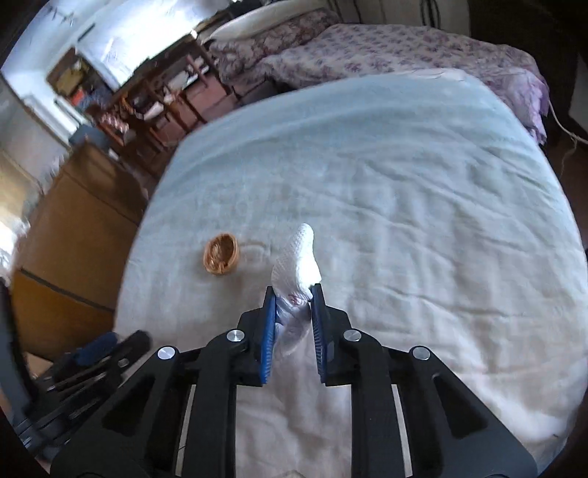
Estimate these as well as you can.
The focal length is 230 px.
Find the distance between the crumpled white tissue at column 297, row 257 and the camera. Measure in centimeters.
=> 11.5
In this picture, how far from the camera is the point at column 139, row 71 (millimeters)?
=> 1099
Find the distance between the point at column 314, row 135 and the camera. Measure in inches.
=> 7.6
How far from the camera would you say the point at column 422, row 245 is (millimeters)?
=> 118
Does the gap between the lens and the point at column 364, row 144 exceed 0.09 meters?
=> Yep
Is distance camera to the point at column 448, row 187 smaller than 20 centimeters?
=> Yep
